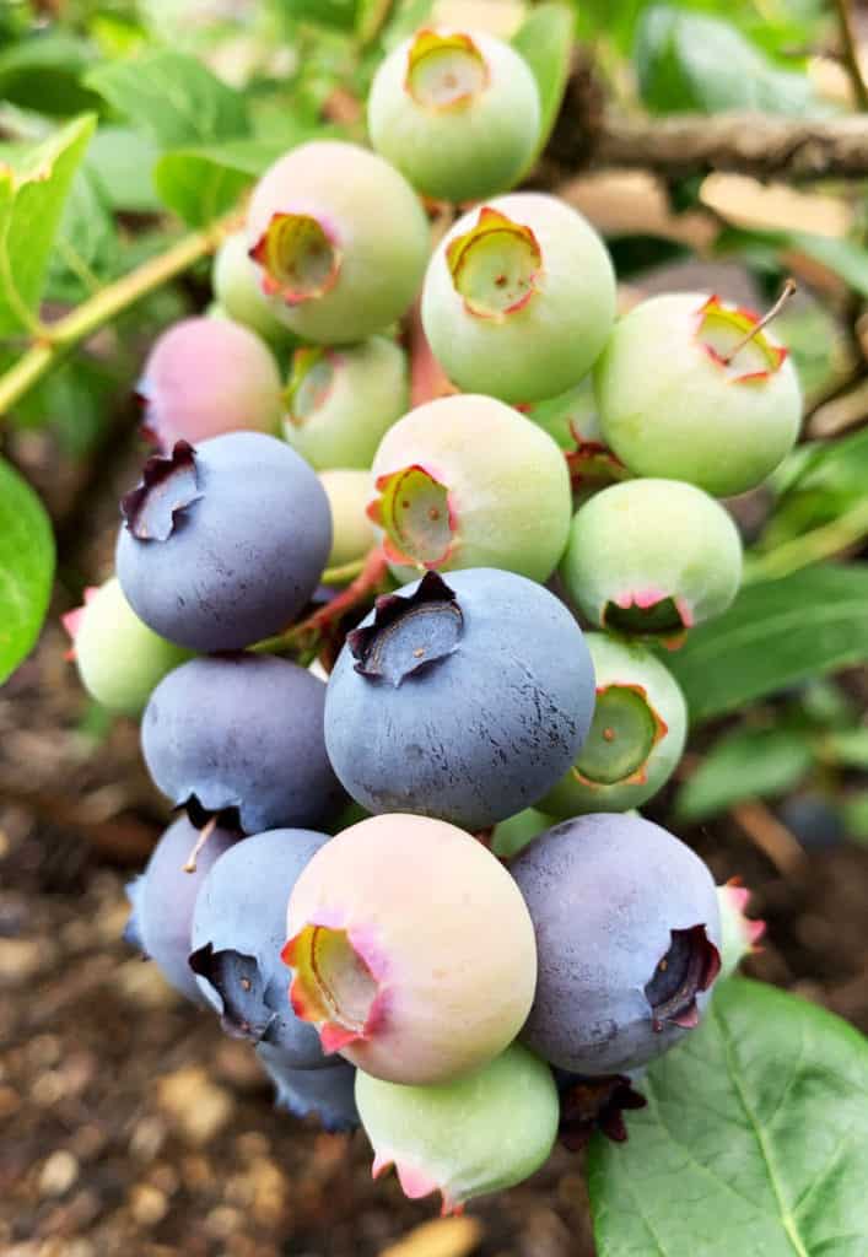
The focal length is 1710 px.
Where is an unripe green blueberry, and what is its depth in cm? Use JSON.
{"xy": [409, 949], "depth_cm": 8.8}
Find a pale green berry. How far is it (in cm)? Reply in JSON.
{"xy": [519, 298], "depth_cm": 10.9}
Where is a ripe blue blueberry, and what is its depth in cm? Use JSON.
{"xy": [459, 699], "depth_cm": 9.1}
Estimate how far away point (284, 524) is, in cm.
10.2
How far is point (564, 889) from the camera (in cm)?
9.6
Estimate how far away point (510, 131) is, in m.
0.12
